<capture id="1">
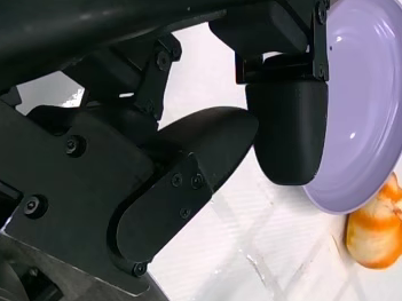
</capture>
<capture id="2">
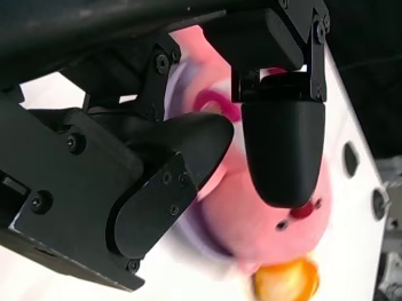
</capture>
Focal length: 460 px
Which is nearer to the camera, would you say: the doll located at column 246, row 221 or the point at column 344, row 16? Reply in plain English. Looks like the doll located at column 246, row 221.
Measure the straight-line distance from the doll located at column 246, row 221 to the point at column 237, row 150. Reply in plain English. roughly 56 millimetres
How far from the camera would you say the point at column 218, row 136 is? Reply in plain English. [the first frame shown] Roughly 122 millimetres.
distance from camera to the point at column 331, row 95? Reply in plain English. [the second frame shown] Close to 677 millimetres.
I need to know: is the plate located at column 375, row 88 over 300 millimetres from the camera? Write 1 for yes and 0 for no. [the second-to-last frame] 1
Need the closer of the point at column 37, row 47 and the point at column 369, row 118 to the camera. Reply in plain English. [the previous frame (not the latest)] Looks like the point at column 37, row 47.
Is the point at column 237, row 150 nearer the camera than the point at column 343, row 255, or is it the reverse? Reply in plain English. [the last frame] The point at column 237, row 150 is closer.
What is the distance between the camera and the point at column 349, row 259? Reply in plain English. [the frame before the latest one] Its depth is about 484 millimetres.
